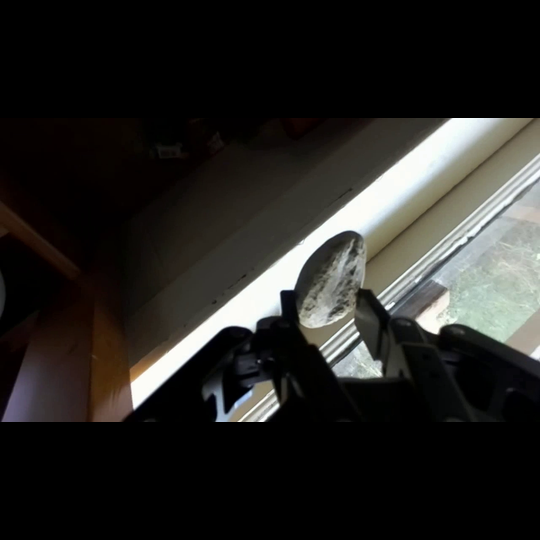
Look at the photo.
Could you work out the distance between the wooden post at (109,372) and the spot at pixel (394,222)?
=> 0.312 m
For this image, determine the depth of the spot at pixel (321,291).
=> 0.151 m
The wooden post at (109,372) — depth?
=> 0.238 m
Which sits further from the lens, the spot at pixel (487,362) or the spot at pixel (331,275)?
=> The spot at pixel (331,275)
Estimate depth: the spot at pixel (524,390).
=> 0.094 m
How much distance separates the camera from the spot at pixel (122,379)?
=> 0.249 m
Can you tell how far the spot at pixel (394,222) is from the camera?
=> 0.346 m
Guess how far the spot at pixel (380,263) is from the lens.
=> 0.349 m
